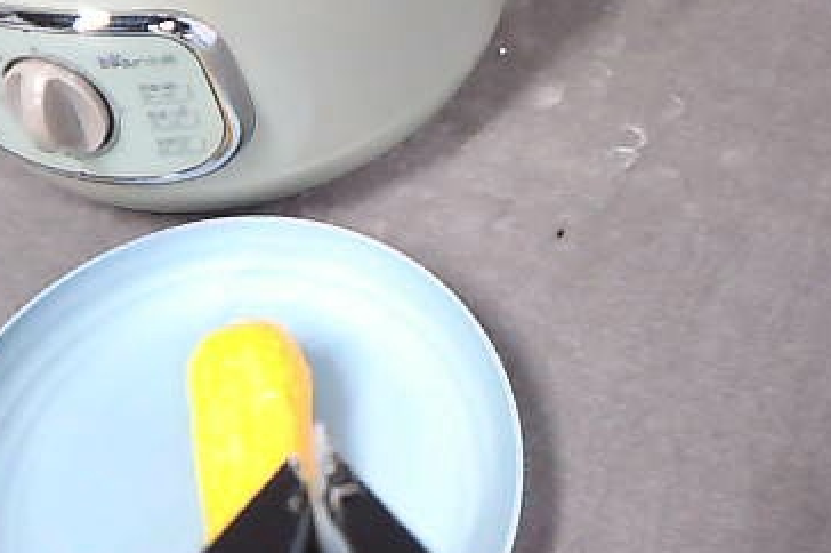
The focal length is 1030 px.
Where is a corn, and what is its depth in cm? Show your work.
Position in the image: (245, 401)
Endpoints: (191, 434), (314, 423)
Apparent size = √((314 − 191)² + (434 − 423)²) = 123 px
Physical size ≈ 4.0 cm
Distance = focal length × physical size ÷ apparent size = 1030 × 4.0 ÷ 123 = 33.5 cm
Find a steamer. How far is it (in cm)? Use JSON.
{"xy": [252, 35], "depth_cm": 33.6}
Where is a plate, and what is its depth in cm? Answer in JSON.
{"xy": [58, 449], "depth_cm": 36.9}
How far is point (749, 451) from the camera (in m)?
0.331
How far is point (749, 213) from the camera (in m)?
0.383
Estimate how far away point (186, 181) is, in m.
0.382
